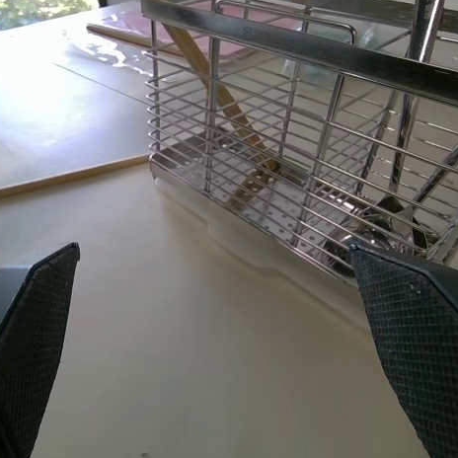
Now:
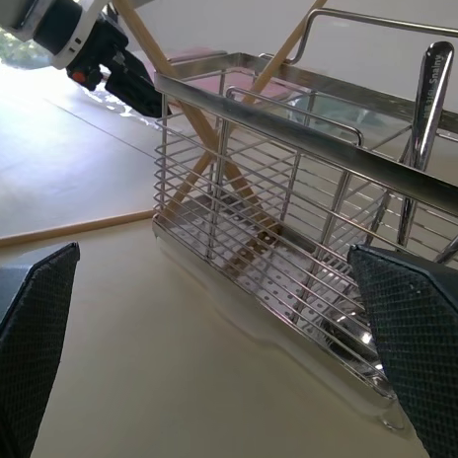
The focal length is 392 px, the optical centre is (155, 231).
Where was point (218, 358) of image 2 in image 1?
[222, 286]
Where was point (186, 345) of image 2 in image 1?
[189, 276]
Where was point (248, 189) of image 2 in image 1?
[245, 120]
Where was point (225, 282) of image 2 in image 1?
[225, 215]
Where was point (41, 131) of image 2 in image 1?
[34, 87]
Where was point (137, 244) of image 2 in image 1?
[137, 186]
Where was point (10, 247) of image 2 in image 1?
[10, 197]
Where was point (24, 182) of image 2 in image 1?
[19, 135]
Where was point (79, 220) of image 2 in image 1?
[77, 168]
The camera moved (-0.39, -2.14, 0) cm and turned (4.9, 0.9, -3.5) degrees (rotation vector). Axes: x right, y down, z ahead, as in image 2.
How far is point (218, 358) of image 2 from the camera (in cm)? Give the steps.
In image 1: (222, 286)
Lens distortion: small
Without the rotation = (222, 286) rotated by (-4.9, -0.9, 3.5) degrees = (212, 324)
Disparity in y = 324 - 358 = -34 px
Pixels from centre = 324 - 231 = 93 px
Depth = (focal length × move down - pixels from centre × move ahead) / disparity = (392 × (-2.14) - 93 × 0) / (-34) = (-838.88 - 0) / (-34) = -838.88 / (-34) = 24.7 cm
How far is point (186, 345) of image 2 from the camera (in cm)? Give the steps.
In image 1: (189, 276)
Lens distortion: small
Without the rotation = (189, 276) rotated by (-4.9, -0.9, 3.5) degrees = (179, 312)
Disparity in y = 312 - 345 = -33 px
Pixels from centre = 312 - 231 = 81 px
Depth = (focal length × move down - pixels from centre × move ahead) / disparity = (392 × (-2.14) - 81 × 0) / (-33) = (-838.88 - 0) / (-33) = -838.88 / (-33) = 25.4 cm
